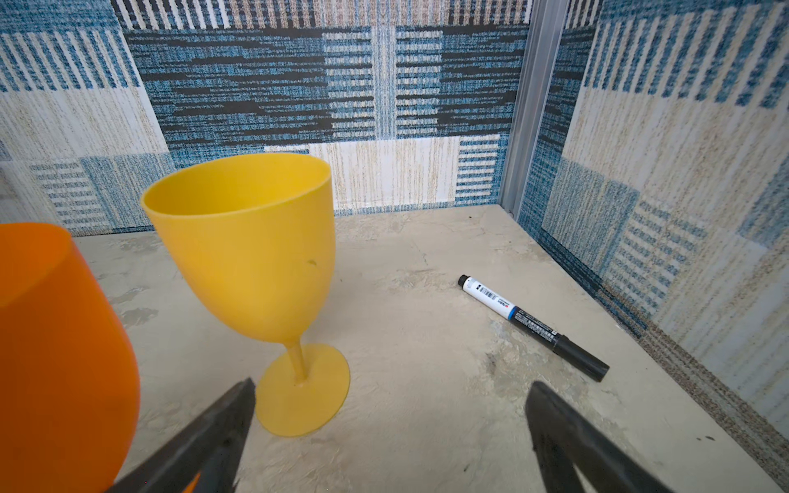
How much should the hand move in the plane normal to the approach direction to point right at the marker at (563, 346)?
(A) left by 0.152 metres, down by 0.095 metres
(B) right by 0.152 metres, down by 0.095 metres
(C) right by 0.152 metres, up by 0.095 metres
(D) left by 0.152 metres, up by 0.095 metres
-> B
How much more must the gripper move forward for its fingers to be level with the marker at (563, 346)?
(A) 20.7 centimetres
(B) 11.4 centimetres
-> B
